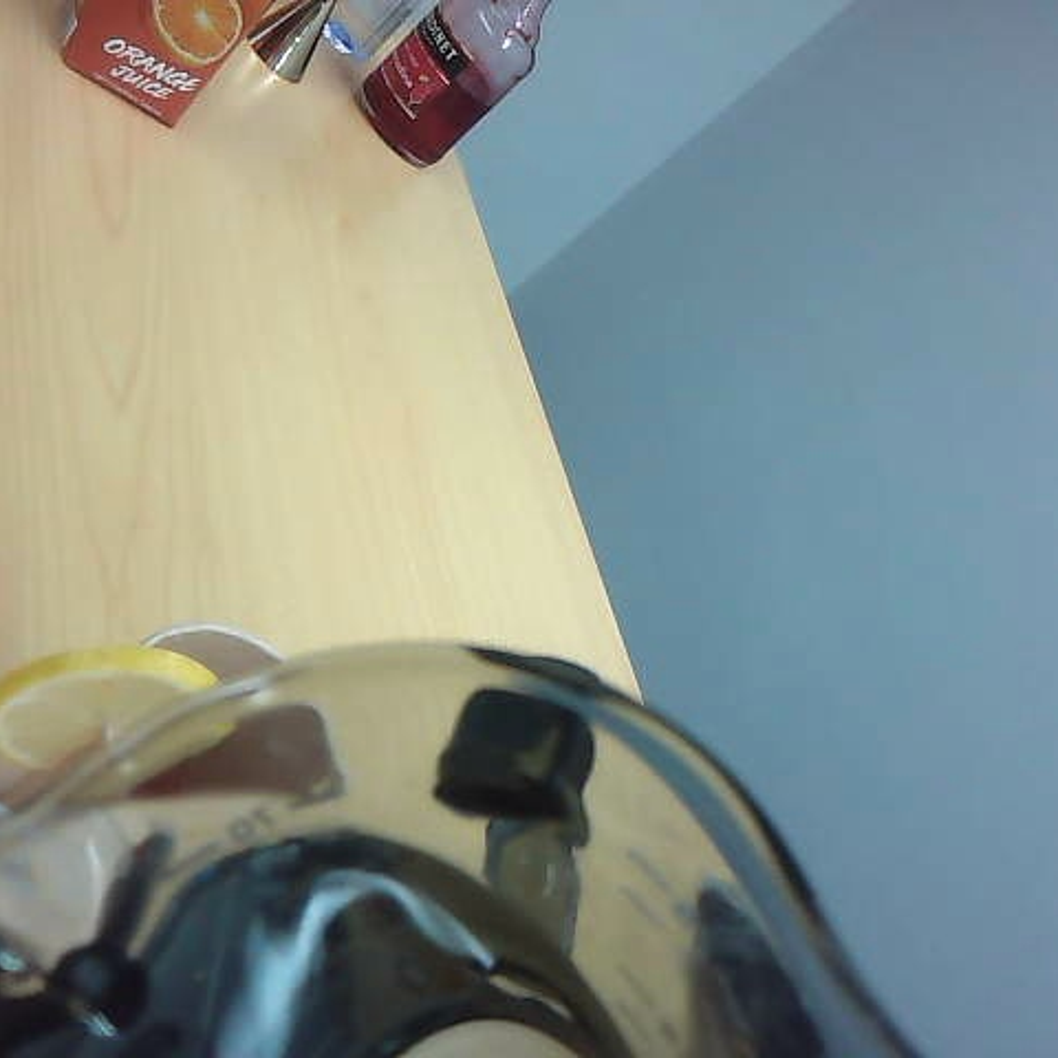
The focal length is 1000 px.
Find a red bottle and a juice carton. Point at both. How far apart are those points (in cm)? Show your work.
Red bottle: at (448, 67), depth ≈ 81.2 cm
Juice carton: at (153, 49), depth ≈ 55.5 cm
Gap across the image ≈ 17.7 cm
Depth gap = 81.2 − 55.5 = 25.7 cm
Total distance = √(gap across the image² + depth gap²) = √(17.7² + 25.7²) = 31.2 cm
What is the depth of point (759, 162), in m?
2.090
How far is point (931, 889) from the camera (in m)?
1.458
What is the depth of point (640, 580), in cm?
196.5
